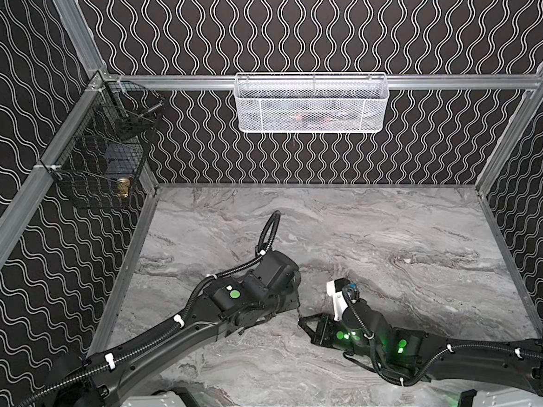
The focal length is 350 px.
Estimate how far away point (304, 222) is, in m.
1.122
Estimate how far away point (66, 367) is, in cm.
41.9
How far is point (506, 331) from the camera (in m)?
0.902
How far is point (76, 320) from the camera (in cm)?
85.4
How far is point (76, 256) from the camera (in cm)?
85.6
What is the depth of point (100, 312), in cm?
97.4
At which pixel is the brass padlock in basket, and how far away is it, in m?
(122, 183), 0.821 m
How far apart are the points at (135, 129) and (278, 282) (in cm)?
62.7
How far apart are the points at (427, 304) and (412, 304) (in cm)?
4.0
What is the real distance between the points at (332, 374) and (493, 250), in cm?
62.9
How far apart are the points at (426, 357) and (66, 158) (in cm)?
82.2
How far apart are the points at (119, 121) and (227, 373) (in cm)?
72.6
